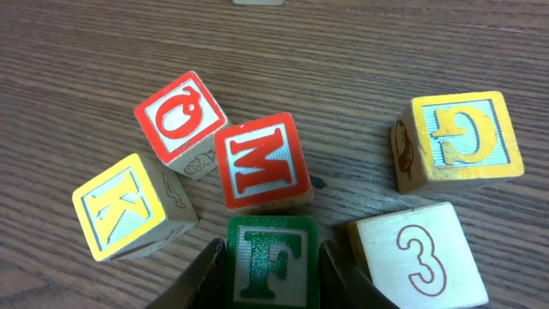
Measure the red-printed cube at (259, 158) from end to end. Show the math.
Real span ≈ 3.2 cm
Opposite edges: (250, 121), (271, 207)
Span in the image = sqrt((271 - 250)^2 + (207 - 121)^2) = 89 px
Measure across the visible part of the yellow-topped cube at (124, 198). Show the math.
Real span ≈ 3.8 cm
Opposite edges: (107, 170), (155, 249)
Span in the image = sqrt((155 - 107)^2 + (249 - 170)^2) = 92 px
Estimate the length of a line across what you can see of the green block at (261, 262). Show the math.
Real span ≈ 2.8 cm
Opposite edges: (228, 262), (317, 262)
Span in the image = 317 - 228 = 89 px
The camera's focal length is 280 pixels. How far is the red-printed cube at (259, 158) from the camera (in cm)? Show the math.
Distance from the camera = focal length * real span / span in the image = 280 * 3.2 / 89 = 10.1 cm
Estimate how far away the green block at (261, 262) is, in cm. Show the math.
Distance from the camera = focal length * real span / span in the image = 280 * 2.8 / 89 = 8.8 cm
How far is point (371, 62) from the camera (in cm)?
13.6
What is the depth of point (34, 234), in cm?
13.5
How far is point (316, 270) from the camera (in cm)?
8.6
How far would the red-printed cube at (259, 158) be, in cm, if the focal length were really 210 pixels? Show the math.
Distance from the camera = focal length * real span / span in the image = 210 * 3.2 / 89 = 7.6 cm
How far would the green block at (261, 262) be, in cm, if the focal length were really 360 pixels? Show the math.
Distance from the camera = focal length * real span / span in the image = 360 * 2.8 / 89 = 11.3 cm
